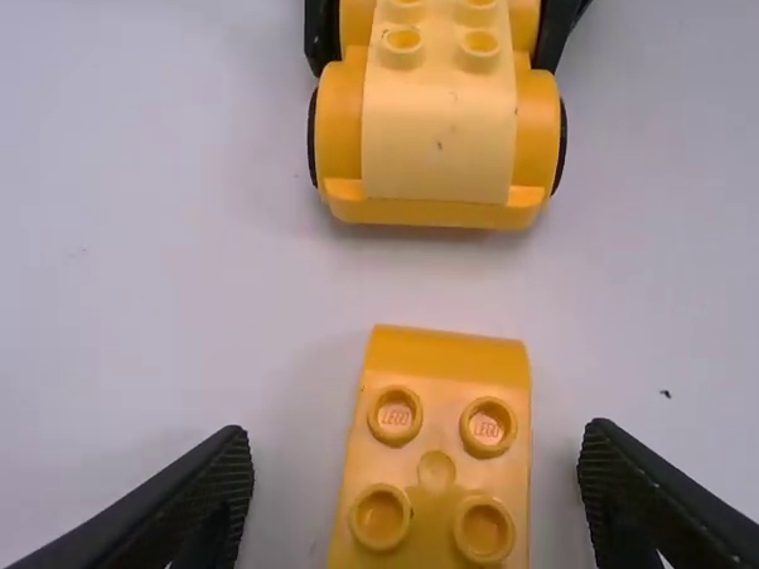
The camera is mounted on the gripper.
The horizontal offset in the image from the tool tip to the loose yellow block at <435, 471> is 3 mm to the right.
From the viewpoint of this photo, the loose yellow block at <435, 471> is 82 mm away.
